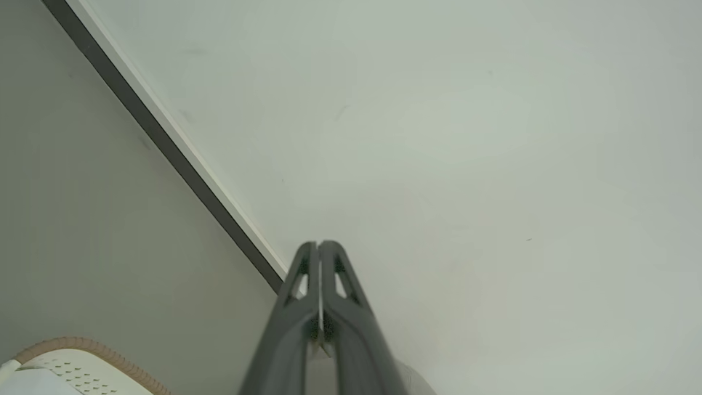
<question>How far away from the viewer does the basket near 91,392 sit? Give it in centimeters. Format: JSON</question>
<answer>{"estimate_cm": 35.4}</answer>
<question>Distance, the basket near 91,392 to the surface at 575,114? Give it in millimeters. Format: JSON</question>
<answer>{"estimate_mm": 806}</answer>
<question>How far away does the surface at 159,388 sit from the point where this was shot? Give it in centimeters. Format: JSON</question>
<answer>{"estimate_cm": 36.7}</answer>
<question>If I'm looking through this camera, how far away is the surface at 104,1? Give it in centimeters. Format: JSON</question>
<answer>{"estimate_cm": 56.8}</answer>
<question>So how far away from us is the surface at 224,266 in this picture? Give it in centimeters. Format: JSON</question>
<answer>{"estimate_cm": 76.6}</answer>
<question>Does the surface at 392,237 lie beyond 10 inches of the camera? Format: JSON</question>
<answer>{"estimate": true}</answer>
